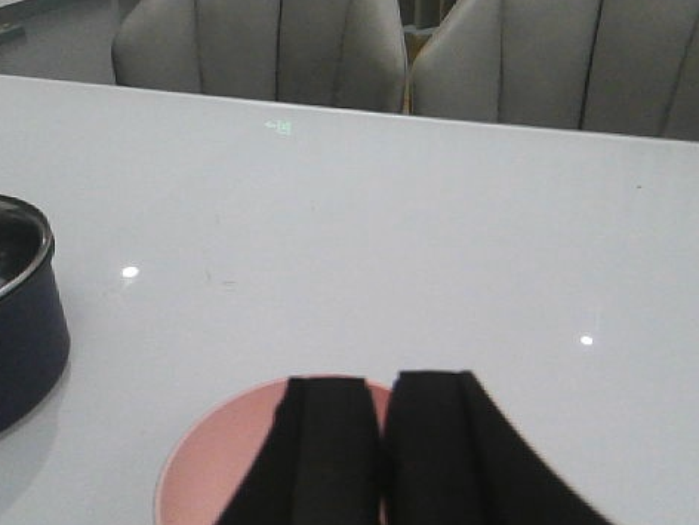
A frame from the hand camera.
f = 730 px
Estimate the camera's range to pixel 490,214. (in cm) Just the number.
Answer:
65.6
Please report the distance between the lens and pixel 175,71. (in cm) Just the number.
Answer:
118.3
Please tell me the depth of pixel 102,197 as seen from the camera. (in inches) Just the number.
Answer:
27.7
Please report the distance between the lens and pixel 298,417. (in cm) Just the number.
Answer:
10.8
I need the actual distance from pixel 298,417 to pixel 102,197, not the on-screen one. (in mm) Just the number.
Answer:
643
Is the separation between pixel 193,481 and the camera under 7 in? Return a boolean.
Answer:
False
